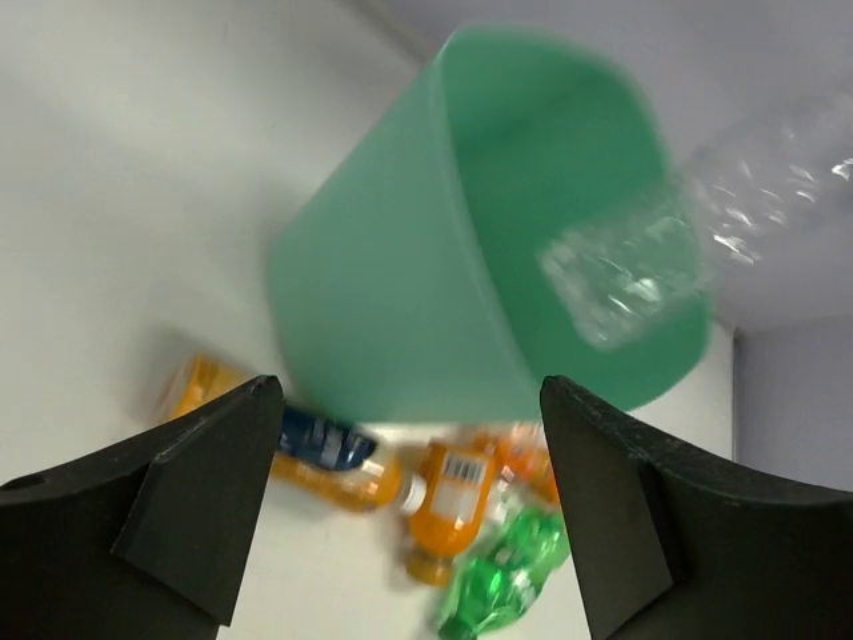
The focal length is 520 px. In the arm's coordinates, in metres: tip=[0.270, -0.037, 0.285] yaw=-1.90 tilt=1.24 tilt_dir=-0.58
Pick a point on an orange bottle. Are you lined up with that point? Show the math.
Orange bottle: pixel (457, 474)
Going straight down, the gripper lands at: (189, 436)
Offset right in the picture ≈ 0.197 m
Offset up in the picture ≈ -0.027 m
Picture right, in the arm's axes = (cos(yaw), sin(yaw)) = (cos(-1.90), sin(-1.90)) = (-0.323, -0.946)
Picture up, in the arm's axes = (-sin(yaw), cos(yaw)) = (0.946, -0.323)
Move = offset right · picture right + offset up · picture up = 0.197 · (-0.323, -0.946) + (-0.027) · (0.946, -0.323) = (-0.089, -0.178) m
Target = tip + move = (0.270, -0.037) + (-0.089, -0.178) = (0.181, -0.215) m
Length of the move = √((-0.089)² + (-0.178)²) = 0.199 m
Lined up (within 0.02 m)? 0.199 ≥ 0.02, so no
